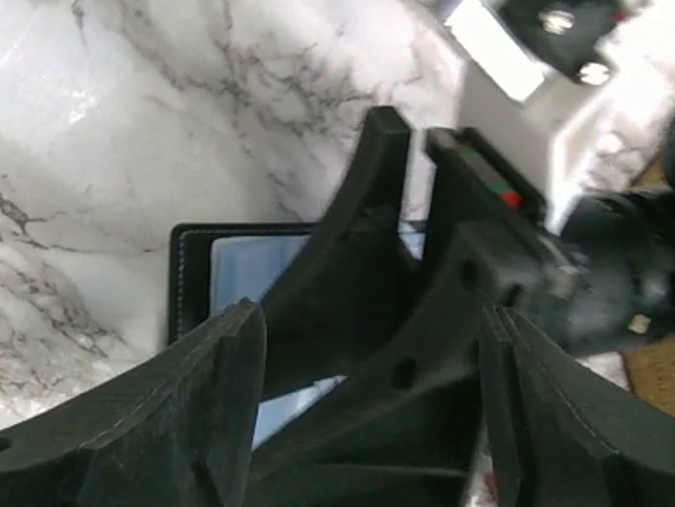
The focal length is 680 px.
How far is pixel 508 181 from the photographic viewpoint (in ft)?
0.606

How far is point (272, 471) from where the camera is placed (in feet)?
0.642

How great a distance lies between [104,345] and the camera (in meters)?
0.259

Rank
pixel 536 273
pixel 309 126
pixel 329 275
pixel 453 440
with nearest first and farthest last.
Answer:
pixel 536 273
pixel 453 440
pixel 329 275
pixel 309 126

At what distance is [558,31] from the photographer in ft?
0.491

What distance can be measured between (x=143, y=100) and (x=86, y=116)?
21 mm

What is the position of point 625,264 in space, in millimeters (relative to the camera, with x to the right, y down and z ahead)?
(90, 4, 204)

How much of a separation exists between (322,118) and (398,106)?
0.153 ft

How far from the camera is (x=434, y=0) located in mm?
155

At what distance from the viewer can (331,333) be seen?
23.7cm

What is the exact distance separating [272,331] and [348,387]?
0.048 metres

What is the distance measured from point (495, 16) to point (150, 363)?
0.106m

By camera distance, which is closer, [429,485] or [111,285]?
[429,485]

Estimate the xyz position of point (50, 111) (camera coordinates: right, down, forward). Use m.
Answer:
(-0.094, -0.047, 0.230)

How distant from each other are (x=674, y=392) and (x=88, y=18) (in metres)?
0.483

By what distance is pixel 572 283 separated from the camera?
163 millimetres

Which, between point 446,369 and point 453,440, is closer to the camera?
point 446,369

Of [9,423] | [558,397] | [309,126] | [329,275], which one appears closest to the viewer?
[558,397]

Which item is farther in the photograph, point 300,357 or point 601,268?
point 300,357

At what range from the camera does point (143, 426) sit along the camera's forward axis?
0.084 meters

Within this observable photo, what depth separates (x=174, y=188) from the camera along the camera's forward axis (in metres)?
0.263

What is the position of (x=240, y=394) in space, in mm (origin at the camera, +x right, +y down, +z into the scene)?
(-18, 26, 129)

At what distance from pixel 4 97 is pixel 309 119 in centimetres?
11.9
